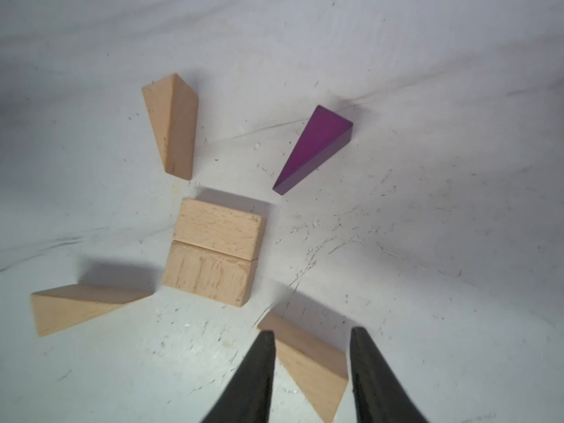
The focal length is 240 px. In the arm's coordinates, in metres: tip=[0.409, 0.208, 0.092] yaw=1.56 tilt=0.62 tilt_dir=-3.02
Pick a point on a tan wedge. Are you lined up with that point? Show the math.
Tan wedge: at (313, 362)
Spot straight below the gripper: (321, 300)
Offset right in the image ≈ -0.003 m
Offset up in the image ≈ -0.027 m
Image right, in the arm's axes = (cos(yaw), sin(yaw)) = (cos(1.56), sin(1.56)) = (0.011, 1.000)
Image up, in the arm's axes = (-sin(yaw), cos(yaw)) = (-1.000, 0.011)
Move = offset right * image right + offset up * image up = -0.003 * (0.011, 1.000) + (-0.027) * (-1.000, 0.011) = (0.027, -0.003) m
Target = tip + move = (0.409, 0.208) + (0.027, -0.003) = (0.436, 0.205) m
Distance to move = sqrt(0.027^2 + (-0.003)^2) = 0.027 m
Lined up (within 0.02 m)? 0.027 >= 0.02, so no
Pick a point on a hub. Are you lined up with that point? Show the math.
Hub: at (214, 248)
Spot straight below the gripper: (321, 300)
Offset right in the image ≈ -0.075 m
Offset up in the image ≈ 0.034 m
Image right, in the arm's axes = (cos(yaw), sin(yaw)) = (cos(1.56), sin(1.56)) = (0.011, 1.000)
Image up, in the arm's axes = (-sin(yaw), cos(yaw)) = (-1.000, 0.011)
Move = offset right * image right + offset up * image up = -0.075 * (0.011, 1.000) + 0.034 * (-1.000, 0.011) = (-0.035, -0.075) m
Target = tip + move = (0.409, 0.208) + (-0.035, -0.075) = (0.374, 0.133) m
Distance to move = sqrt((-0.035)^2 + (-0.075)^2) = 0.083 m
Lined up (within 0.02 m)? 0.083 >= 0.02, so no
